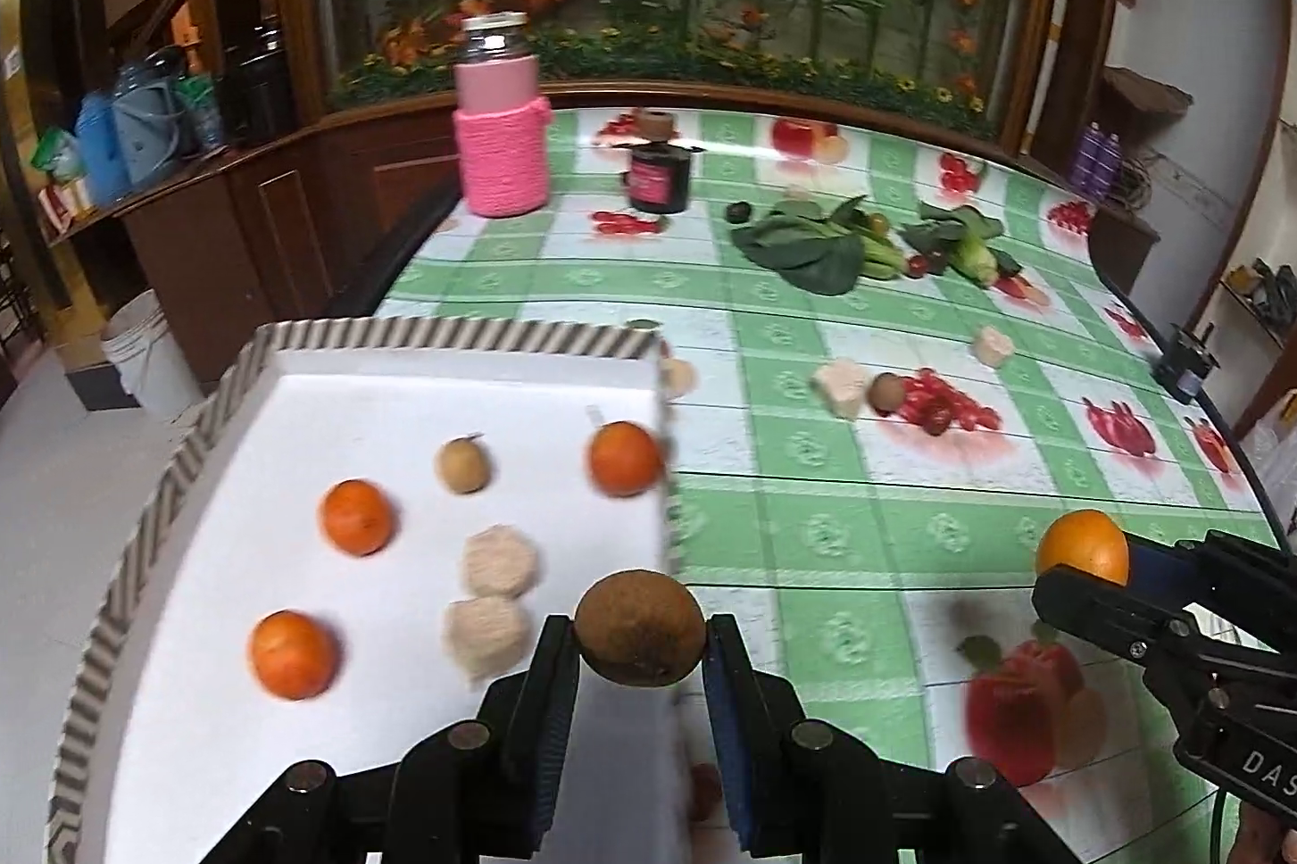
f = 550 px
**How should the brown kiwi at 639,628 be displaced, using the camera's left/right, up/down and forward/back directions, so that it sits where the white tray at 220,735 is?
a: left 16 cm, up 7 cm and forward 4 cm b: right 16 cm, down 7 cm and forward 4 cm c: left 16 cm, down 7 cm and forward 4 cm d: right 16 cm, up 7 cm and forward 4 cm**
c: left 16 cm, down 7 cm and forward 4 cm

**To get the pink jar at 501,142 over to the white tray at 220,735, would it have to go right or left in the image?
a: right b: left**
b: left

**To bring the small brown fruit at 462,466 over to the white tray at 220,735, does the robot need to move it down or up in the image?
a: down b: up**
a: down

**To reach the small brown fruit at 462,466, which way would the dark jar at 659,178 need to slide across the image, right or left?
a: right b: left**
b: left

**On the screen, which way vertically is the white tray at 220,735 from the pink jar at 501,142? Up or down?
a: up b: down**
b: down

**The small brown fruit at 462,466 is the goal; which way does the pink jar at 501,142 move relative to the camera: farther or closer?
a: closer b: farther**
a: closer

